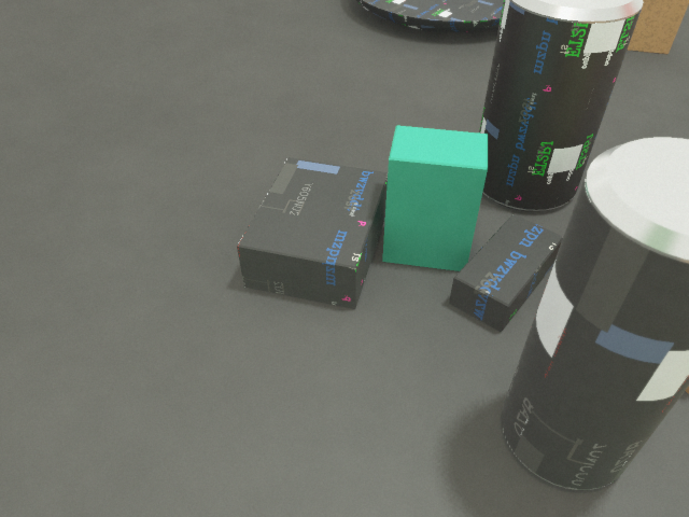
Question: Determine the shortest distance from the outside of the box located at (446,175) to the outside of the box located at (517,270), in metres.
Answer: 0.005 m

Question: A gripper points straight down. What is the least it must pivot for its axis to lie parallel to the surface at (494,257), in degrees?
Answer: 90°

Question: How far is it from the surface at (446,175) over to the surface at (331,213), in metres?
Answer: 0.065 m

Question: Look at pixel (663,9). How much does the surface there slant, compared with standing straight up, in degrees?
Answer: 0°

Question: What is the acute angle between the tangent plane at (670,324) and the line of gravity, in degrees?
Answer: 0°

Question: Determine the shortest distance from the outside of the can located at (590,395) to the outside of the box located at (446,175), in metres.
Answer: 0.072 m

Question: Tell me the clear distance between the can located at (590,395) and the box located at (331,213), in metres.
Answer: 0.085 m

